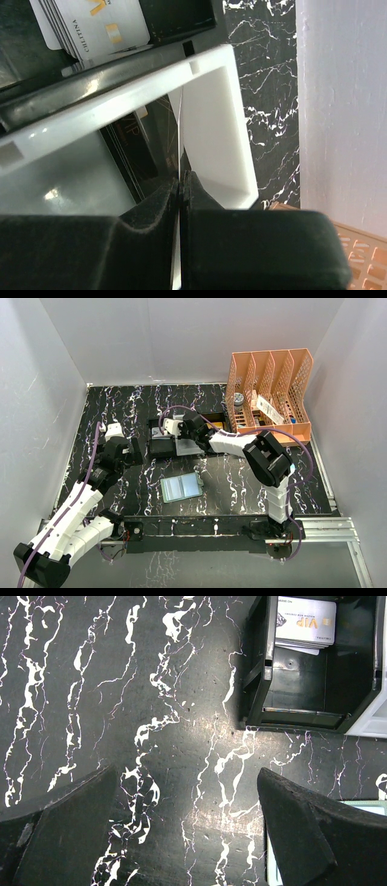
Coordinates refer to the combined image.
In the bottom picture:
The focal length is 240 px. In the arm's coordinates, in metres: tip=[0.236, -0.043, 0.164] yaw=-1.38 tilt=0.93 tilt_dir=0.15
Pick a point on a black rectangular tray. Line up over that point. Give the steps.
Black rectangular tray: at (257, 677)
Going straight down, the gripper lands at: (182, 764)
Error right in the picture ≈ 0.077 m
Error up in the picture ≈ 0.094 m
Picture right, in the arm's axes = (cos(yaw), sin(yaw)) = (cos(-1.38), sin(-1.38)) = (0.190, -0.982)
Picture up, in the arm's axes = (-sin(yaw), cos(yaw)) = (0.982, 0.190)
Move = error right × picture right + error up × picture up = 0.077 × (0.190, -0.982) + 0.094 × (0.982, 0.190) = (0.107, -0.058) m
New position = tip + move = (0.236, -0.043) + (0.107, -0.058) = (0.343, -0.101) m
Length of the move = √(0.107² + (-0.058)²) = 0.122 m
Lined up to begin with (within 0.02 m)? 0.122 ≥ 0.02, so no
